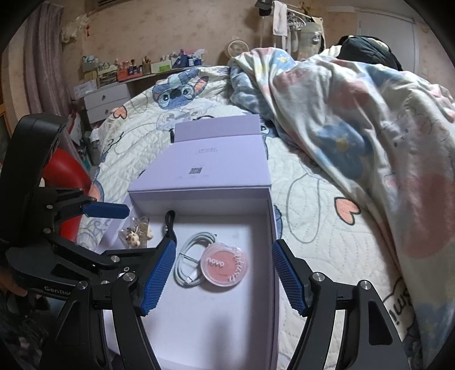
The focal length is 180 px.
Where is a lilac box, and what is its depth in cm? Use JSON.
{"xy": [212, 176], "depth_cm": 25.2}
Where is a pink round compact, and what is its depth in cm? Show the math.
Position in the image: (223, 263)
Edges: (200, 258), (246, 272)
Size in the image = √((246 - 200)² + (272 - 258)²) = 48 px
Real size ≈ 5.5 cm
Depth = focal length · real size / size in the image = 180 · 5.5 / 48 = 20.6 cm
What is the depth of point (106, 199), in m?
0.305
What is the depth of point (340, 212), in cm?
24.0
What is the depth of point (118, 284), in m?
0.064
